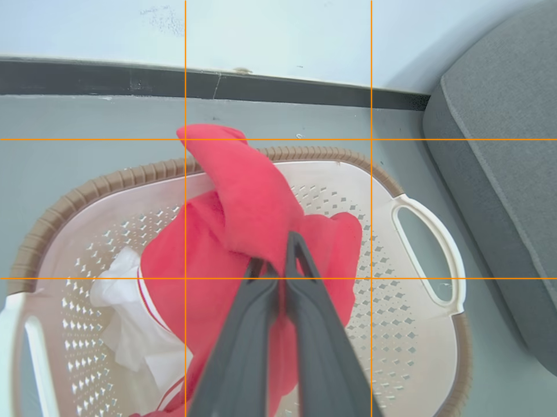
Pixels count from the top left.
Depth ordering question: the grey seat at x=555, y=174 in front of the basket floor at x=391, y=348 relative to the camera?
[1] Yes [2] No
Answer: 2
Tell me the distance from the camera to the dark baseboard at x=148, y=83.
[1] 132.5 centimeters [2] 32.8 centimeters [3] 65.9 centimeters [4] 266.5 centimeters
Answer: 2
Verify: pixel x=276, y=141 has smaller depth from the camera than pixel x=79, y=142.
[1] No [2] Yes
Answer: 1
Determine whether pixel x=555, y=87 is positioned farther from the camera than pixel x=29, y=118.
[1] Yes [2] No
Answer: 1
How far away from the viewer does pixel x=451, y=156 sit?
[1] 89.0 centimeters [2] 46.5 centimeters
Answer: 2
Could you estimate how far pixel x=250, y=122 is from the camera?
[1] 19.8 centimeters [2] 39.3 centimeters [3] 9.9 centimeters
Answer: 2
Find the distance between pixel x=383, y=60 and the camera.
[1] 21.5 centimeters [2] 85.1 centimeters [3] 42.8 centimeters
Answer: 3
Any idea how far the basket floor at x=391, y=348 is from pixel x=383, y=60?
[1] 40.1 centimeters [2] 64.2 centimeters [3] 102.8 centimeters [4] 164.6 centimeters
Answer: 1
